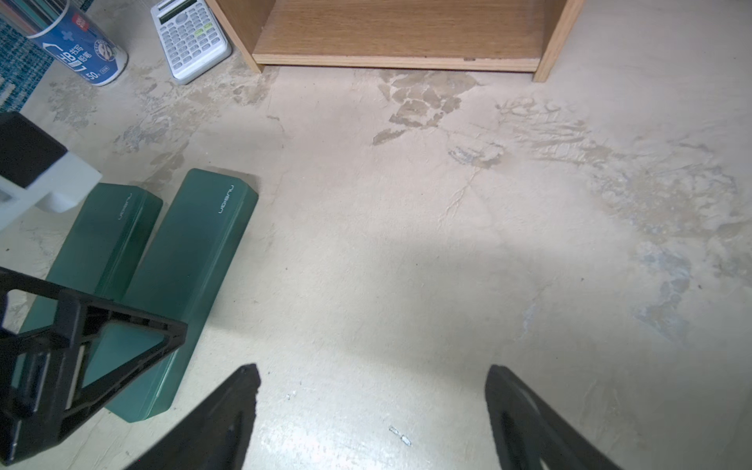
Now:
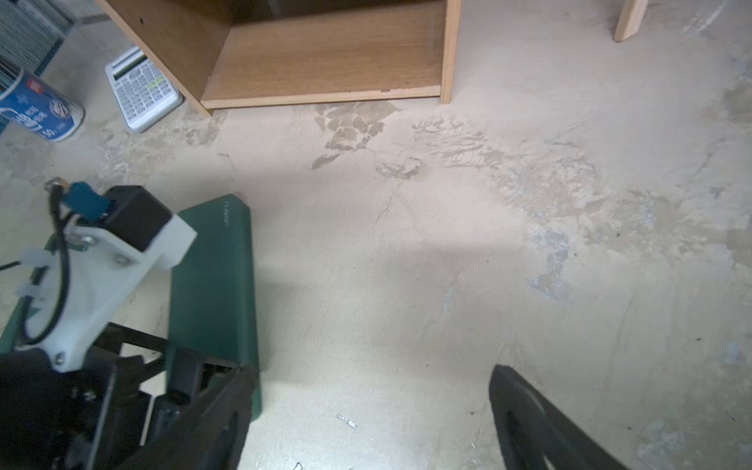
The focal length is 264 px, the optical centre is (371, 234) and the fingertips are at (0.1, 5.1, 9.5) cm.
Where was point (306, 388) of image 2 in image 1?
[356, 391]
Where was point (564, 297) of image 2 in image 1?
[681, 337]
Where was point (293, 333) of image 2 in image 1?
[344, 328]
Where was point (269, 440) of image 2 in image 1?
[312, 441]
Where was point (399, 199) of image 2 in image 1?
[475, 191]
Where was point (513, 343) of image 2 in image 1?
[609, 381]
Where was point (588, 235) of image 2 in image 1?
[719, 264]
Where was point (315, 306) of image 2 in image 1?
[369, 301]
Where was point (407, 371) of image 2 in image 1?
[474, 392]
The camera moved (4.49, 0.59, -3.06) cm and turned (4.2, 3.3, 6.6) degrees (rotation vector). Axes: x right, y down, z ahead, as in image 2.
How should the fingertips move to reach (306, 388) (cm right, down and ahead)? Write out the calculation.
Same point in image 1: (356, 391)
Lens distortion: small
With the camera's turn undone = (356, 391) rotated by (-4.2, -3.3, -6.6) degrees = (360, 421)
Disparity in x = 360 - 306 = 54 px
Pixels from centre = 360 - 371 = -11 px
Depth = (focal length · move right - pixels from centre · move ahead) / disparity = (264 · 4.49 - (-11) · (-3.06)) / 54 = (1185.36 - 33.66) / 54 = 1151.7 / 54 = 21.3 cm
Right of the camera ≈ -5.3 cm
Down from the camera ≈ 11.6 cm
From the fingertips = (right, down, depth) - fingertips = (-5.3, 11.6, 21.3) - (0.1, 5.1, 9.5) = (-5.4, 6.5, 11.8) cm
Between the fingers? no
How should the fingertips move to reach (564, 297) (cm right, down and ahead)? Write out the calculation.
Same point in image 1: (681, 337)
Lens distortion: small
With the camera's turn undone = (681, 337) rotated by (-4.2, -3.3, -6.6) degrees = (664, 318)
Disparity in x = 664 - 564 = 100 px
Pixels from centre = 664 - 371 = 293 px
Depth = (focal length · move right - pixels from centre · move ahead) / disparity = (264 · 4.49 - 293 · (-3.06)) / 100 = (1185.36 - (-896.58)) / 100 = 2081.94 / 100 = 20.8 cm
Right of the camera ≈ 15.3 cm
Down from the camera ≈ 4.7 cm
From the fingertips = (right, down, depth) - fingertips = (15.3, 4.7, 20.8) - (0.1, 5.1, 9.5) = (15.2, -0.4, 11.3) cm
Between the fingers? no
